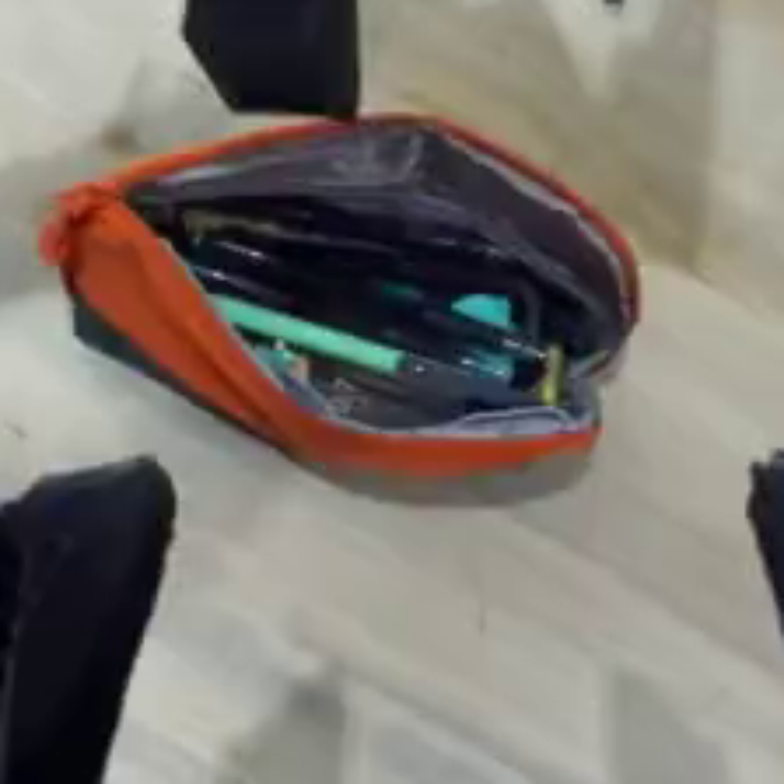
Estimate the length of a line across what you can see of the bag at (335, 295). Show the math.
Real size ≈ 22.2 cm
Edge pixels: (68, 295), (638, 295)
Size in pixels = 638 - 68 = 570 px
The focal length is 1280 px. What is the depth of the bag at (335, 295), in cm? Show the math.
Depth = focal length × real size / size in pixels = 1280 × 22.2 / 570 = 49.9 cm
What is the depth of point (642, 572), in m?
0.537
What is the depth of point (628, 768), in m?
0.518
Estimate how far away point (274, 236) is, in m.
0.511
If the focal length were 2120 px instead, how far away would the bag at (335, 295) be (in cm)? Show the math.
Depth = focal length × real size / size in pixels = 2120 × 22.2 / 570 = 82.6 cm
